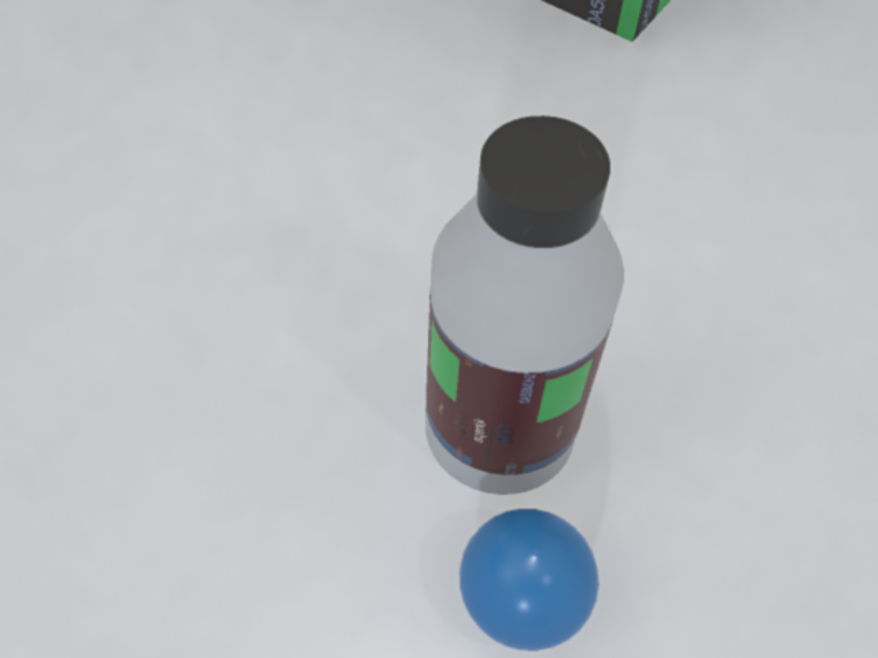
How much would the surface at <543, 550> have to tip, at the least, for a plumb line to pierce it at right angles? ~8 degrees
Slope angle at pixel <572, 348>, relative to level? ~90 degrees
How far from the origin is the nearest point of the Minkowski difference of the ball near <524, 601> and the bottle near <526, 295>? ~15 mm
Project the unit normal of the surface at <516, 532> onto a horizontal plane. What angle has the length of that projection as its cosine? ~65 degrees
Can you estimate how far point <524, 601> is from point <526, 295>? ~85 mm
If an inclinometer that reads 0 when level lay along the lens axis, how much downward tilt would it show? ~57 degrees
